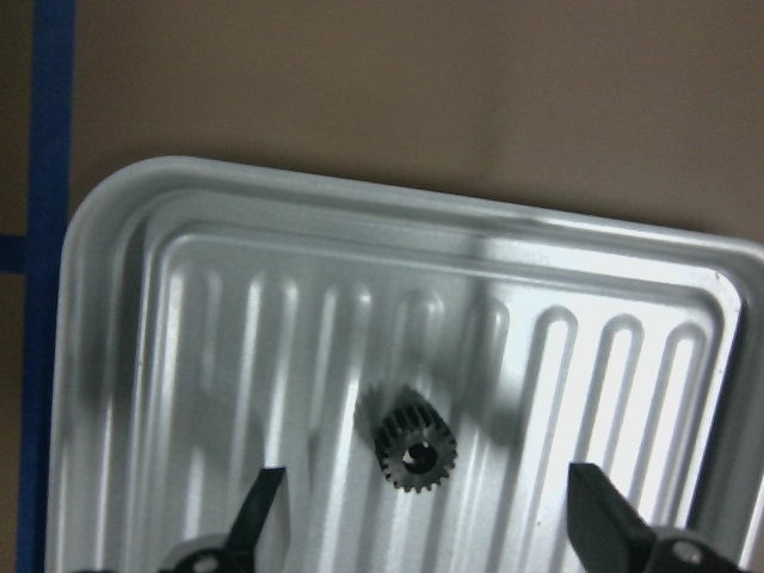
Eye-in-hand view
In the wrist camera view, aligning the jaws with the small black toothed bearing gear takes a move of 0.003 metres left and 0.014 metres up.
From where the picture was taken, the small black toothed bearing gear is about 0.156 metres away.
